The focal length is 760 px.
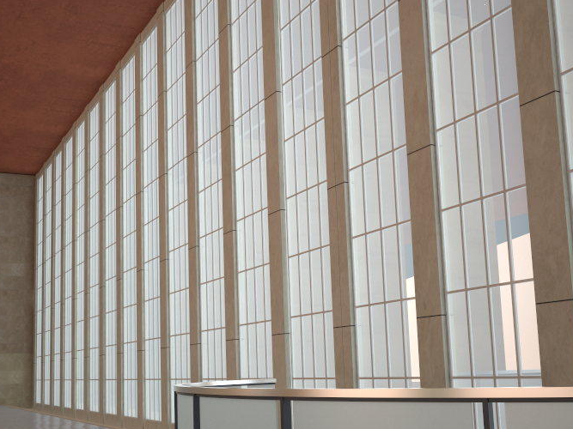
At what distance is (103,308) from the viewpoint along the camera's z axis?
38396mm

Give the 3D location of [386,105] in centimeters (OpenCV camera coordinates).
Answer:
(226, -246, 1758)

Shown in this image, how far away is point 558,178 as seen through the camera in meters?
12.8

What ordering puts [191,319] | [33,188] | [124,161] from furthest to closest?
[33,188] → [124,161] → [191,319]

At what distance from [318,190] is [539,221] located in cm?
777

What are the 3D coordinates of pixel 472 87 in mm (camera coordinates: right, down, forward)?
(3593, -2444, 15041)

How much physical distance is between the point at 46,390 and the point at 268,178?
35463 mm

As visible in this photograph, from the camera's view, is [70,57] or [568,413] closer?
[568,413]

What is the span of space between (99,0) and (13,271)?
3050 cm

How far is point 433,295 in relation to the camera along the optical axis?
605 inches

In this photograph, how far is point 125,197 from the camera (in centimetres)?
3622

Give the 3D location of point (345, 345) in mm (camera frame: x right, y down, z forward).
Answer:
(1418, 3141, 18097)

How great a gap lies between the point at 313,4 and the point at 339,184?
17.7 feet

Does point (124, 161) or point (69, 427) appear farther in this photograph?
point (124, 161)

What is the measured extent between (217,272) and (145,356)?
28.0 ft

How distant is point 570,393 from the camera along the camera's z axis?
19.6ft

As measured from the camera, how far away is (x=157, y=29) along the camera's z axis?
32.7m

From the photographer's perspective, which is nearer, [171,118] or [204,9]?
[204,9]

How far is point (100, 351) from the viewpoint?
38.5m

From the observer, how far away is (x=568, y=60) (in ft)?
42.6

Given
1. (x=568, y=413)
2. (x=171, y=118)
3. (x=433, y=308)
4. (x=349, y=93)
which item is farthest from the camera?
(x=171, y=118)

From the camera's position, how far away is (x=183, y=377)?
28.0 metres

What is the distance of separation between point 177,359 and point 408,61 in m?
16.4
